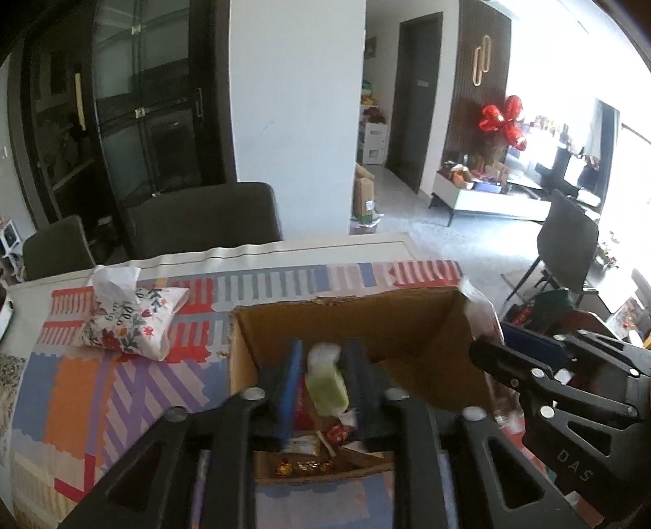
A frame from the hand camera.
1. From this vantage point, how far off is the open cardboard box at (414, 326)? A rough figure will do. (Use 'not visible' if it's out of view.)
11 inches
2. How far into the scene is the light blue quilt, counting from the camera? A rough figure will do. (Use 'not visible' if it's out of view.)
not visible
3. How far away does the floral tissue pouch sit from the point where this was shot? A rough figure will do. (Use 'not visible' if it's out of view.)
12 inches
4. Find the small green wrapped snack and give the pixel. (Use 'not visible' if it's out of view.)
(327, 387)
